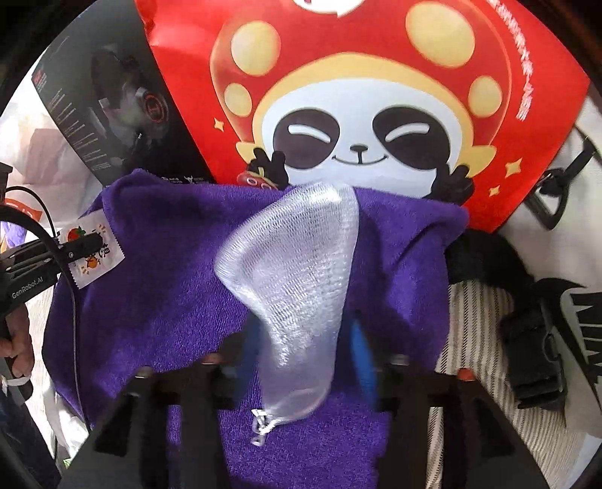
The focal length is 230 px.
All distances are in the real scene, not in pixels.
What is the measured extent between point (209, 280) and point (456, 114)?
0.18 metres

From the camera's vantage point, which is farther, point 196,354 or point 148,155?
point 148,155

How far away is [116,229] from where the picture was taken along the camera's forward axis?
17.9 cm

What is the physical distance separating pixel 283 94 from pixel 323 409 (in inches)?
6.62

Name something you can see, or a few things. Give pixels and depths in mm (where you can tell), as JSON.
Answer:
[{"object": "striped cloth", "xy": [485, 338], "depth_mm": 121}, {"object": "white mesh pouch", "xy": [297, 285]}, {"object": "red panda bag", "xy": [376, 94], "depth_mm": 79}, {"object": "white Nike bag", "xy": [564, 263]}]

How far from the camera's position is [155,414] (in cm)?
5.1

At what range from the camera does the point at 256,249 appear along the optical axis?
10.7 centimetres

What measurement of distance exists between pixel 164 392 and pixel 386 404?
0.08 metres

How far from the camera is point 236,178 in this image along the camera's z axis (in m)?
0.15

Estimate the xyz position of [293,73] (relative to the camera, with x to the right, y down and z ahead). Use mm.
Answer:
(-6, -82, 80)

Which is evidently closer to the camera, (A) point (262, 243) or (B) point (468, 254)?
(A) point (262, 243)

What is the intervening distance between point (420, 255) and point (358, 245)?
0.04 meters

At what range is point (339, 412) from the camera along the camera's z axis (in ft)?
0.36

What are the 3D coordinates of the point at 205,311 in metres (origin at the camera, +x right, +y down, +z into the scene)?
(-0.070, 0.038, 0.146)

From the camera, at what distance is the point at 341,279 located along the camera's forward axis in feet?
0.35

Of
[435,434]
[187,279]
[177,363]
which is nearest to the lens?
[435,434]

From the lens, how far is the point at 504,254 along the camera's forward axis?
124 mm

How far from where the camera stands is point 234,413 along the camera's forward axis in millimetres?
113
